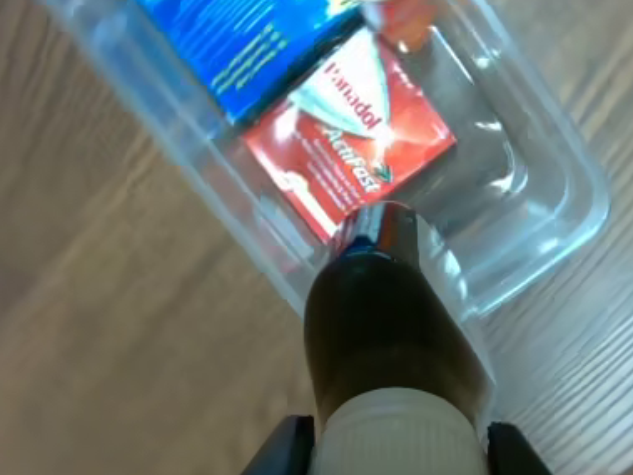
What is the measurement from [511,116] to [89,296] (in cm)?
28.3

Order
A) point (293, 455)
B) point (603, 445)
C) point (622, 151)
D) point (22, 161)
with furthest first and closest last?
point (22, 161) → point (603, 445) → point (622, 151) → point (293, 455)

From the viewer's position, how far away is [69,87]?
342 mm

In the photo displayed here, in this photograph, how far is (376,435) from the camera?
7.6 centimetres

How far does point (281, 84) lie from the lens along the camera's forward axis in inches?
11.06

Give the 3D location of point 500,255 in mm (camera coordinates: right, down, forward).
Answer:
(107, 10, 303)

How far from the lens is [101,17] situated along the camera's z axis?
1.053 ft

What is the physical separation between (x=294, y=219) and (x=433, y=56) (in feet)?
0.398

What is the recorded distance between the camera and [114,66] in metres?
0.331

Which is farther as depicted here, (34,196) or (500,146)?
(34,196)

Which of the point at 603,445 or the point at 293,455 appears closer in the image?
the point at 293,455

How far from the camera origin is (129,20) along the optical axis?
1.014 ft

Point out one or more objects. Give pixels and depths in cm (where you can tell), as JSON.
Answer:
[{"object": "blue box", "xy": [236, 20], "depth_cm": 27.6}, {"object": "red box", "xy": [353, 126], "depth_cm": 27.5}, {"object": "small dark tube", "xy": [379, 320]}]

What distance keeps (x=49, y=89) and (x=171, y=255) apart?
0.118 m

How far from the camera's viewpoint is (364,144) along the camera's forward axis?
274 millimetres

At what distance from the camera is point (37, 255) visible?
371 millimetres

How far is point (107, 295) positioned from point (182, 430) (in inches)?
4.03

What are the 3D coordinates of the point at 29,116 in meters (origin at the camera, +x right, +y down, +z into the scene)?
(-0.169, -0.072, 0.352)
